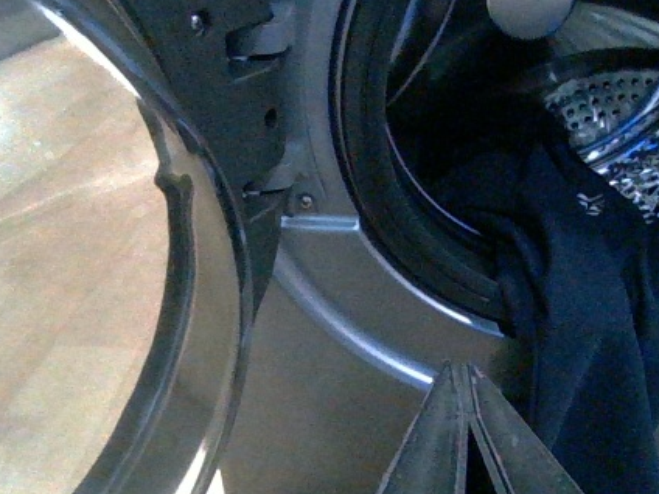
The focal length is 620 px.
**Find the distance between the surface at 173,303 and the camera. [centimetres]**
Roughly 32.0 centimetres.

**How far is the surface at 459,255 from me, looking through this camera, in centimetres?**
Roughly 49.8 centimetres.

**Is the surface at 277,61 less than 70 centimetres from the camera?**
Yes.

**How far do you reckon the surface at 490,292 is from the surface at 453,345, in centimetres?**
Roughly 5.5 centimetres.

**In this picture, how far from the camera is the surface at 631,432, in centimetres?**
Roughly 46.8 centimetres.

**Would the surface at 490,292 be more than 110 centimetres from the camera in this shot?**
No.

